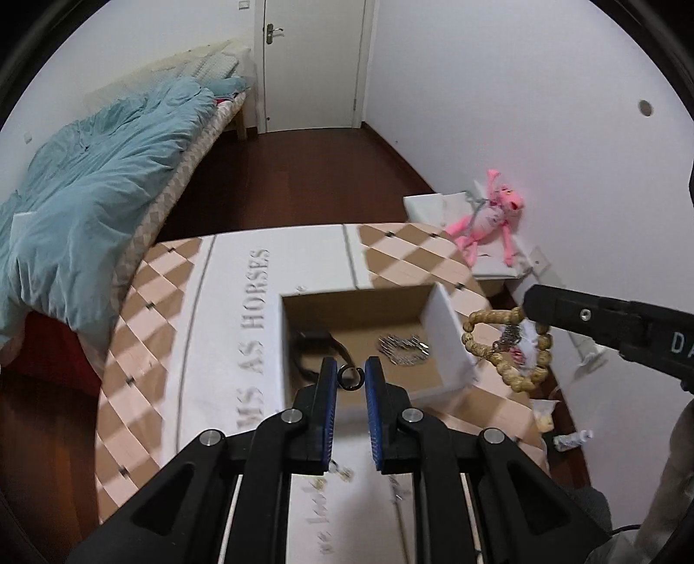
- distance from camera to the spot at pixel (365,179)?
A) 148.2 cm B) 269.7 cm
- A
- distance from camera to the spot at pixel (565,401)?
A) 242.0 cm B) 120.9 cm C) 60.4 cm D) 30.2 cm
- C
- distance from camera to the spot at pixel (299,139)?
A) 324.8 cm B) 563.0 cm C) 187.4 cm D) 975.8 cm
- C
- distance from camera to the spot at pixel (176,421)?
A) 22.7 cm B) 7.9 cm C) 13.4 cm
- A
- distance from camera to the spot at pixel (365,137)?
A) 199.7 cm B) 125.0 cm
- A
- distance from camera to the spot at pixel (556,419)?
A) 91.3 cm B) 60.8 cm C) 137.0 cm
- B
